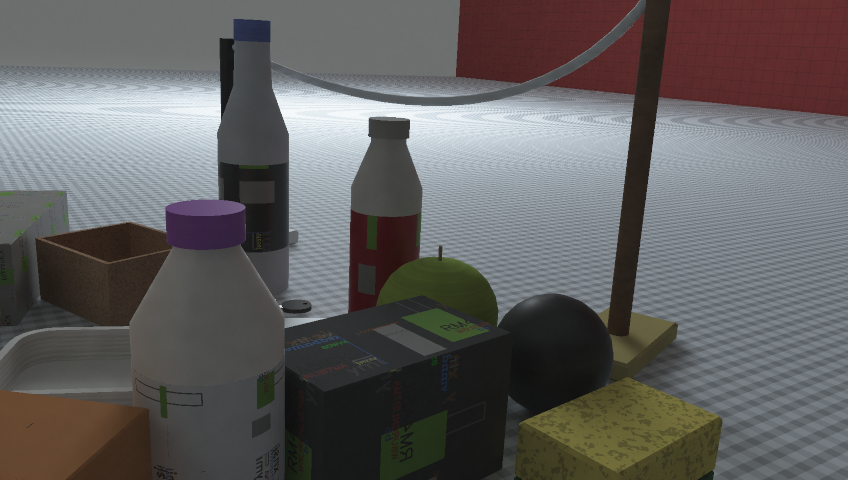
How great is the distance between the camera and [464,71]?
5845mm

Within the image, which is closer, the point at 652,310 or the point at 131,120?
the point at 652,310

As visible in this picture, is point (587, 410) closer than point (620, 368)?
Yes

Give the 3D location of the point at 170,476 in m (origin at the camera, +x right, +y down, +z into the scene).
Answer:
(-0.098, 0.091, 0.283)

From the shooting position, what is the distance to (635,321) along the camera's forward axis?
0.579 m

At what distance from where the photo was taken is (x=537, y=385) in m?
0.421

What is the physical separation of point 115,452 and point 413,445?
134mm

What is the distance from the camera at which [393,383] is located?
32.3cm

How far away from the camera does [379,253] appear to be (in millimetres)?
529

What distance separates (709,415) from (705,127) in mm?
2298

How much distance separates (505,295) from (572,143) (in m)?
1.251

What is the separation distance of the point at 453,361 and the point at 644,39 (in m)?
0.280

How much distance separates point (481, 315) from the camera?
18.66 inches

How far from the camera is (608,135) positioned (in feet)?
6.824

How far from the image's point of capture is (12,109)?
1993mm

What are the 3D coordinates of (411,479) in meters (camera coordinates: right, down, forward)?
(-0.006, 0.113, 0.345)

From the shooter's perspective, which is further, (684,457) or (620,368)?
(620,368)
